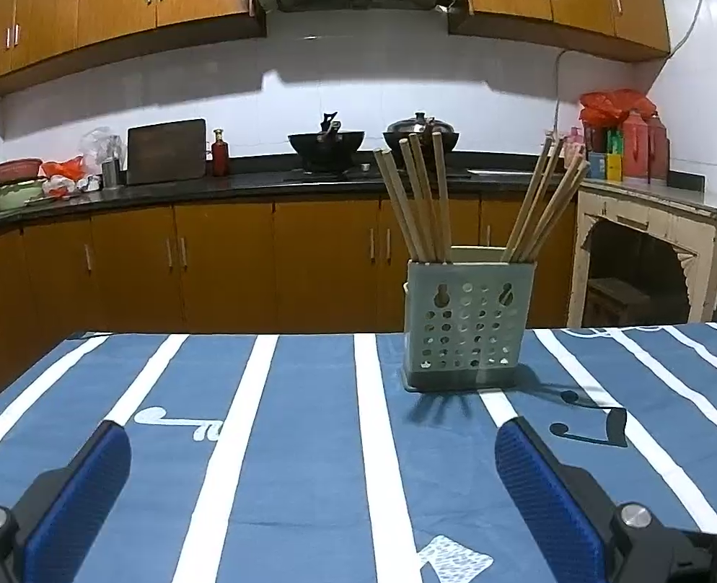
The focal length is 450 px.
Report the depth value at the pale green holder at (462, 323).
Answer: 0.44 m
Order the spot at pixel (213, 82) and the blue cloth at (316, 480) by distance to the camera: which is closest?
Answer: the blue cloth at (316, 480)
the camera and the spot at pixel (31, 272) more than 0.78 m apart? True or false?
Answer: true
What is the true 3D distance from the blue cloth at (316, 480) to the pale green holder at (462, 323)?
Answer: 0.21 m
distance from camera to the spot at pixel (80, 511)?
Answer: 0.08 m
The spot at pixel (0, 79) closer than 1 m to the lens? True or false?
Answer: false
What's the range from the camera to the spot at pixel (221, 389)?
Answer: 0.46 m
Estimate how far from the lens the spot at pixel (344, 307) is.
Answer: 1.67 m
